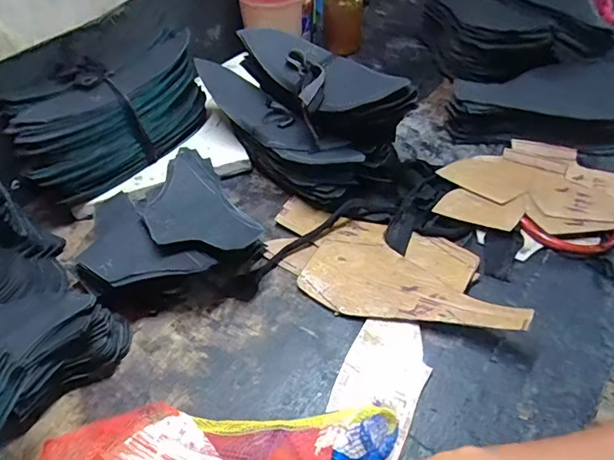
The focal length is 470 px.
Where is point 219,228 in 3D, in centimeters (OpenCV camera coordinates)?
(-8.3, -0.2, 44.0)

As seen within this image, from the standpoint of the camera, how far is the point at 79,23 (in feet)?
1.907

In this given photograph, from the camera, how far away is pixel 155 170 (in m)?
0.572

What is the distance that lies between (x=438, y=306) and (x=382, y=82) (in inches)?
8.92

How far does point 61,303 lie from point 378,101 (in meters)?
0.348

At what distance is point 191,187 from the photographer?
1.576 feet

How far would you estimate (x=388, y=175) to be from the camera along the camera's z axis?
536 mm

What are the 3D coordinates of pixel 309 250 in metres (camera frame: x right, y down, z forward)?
(0.002, 0.021, 0.494)

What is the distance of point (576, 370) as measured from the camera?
399 millimetres

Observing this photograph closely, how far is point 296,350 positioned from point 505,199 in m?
0.277

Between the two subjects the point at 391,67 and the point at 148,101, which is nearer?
the point at 148,101

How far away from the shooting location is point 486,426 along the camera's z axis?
0.367 metres

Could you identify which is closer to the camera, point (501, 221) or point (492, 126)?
point (501, 221)

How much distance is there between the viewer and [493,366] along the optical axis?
403mm

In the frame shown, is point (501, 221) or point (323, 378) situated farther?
point (501, 221)

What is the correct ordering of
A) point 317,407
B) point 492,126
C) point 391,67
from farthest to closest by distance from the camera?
point 391,67 → point 492,126 → point 317,407

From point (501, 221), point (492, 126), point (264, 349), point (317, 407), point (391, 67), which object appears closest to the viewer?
point (317, 407)

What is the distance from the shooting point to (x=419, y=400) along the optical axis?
1.256 ft

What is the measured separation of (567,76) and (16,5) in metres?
0.676

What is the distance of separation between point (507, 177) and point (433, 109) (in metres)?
0.182

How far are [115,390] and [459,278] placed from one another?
0.330 metres

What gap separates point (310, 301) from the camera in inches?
17.89

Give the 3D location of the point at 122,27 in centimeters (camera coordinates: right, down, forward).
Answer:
(-24.9, -27.4, 61.8)
